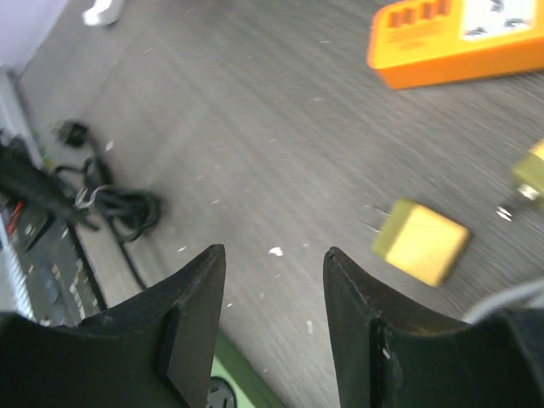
**Question:** Check whether the distance from the camera to the surface at (43, 109) exceeds 40 centimetres. Answer yes or no.
**Answer:** yes

**Question:** Depth ordering question: the surface at (142, 48) in front of the surface at (303, 140) relative to the camera? Answer yes or no.
**Answer:** no

**Question:** Please tell me the depth of the surface at (484, 279) as seen from the camera. No need to be exact.
**Answer:** 22 centimetres

**Question:** From the camera, how far is the surface at (147, 169)? No need to be exact.
**Answer:** 41 centimetres

**Question:** Between the surface at (289, 280) and the surface at (43, 109), what's the distance? No need to be exact.
**Answer:** 51 centimetres

**Question:** does the surface at (38, 318) sit further than 60 centimetres away from the lens
Answer yes or no.
**Answer:** no

